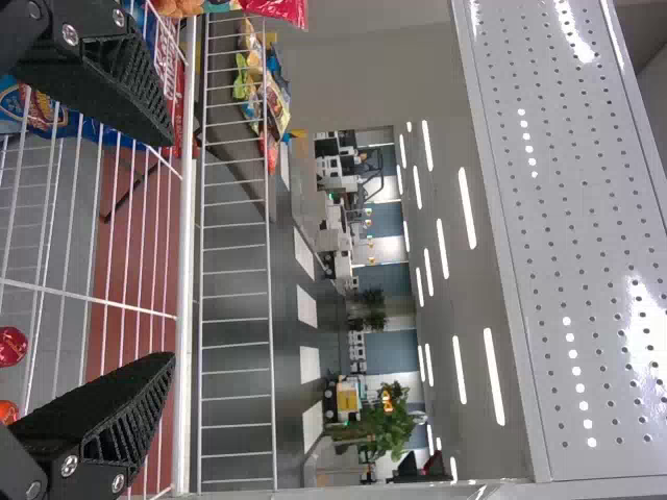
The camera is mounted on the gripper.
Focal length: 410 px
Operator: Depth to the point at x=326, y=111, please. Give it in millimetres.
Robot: 2315 millimetres
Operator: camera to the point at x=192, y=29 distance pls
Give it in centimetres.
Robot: 53.1 centimetres
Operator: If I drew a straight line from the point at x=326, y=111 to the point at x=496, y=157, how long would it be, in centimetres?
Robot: 198.6 centimetres
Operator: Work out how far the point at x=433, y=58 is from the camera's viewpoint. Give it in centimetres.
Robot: 201.4 centimetres
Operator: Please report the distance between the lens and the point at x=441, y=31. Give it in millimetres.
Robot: 1891 millimetres
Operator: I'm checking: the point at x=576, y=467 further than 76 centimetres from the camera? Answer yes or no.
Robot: no
